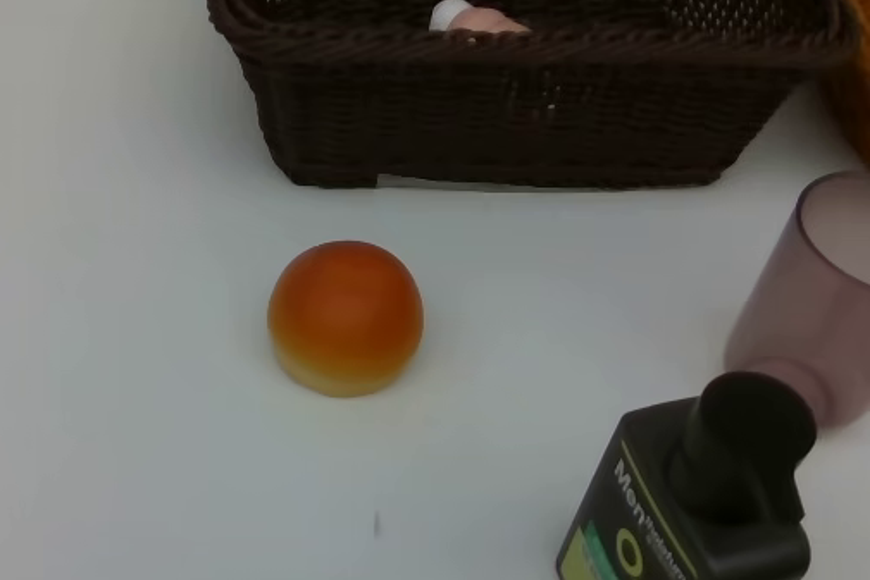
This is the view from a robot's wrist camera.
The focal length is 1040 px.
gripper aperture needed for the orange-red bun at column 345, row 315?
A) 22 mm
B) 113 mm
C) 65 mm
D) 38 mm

C

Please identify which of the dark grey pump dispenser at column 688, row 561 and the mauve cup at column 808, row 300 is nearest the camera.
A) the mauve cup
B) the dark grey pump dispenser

B

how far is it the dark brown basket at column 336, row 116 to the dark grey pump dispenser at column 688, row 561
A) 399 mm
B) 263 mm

B

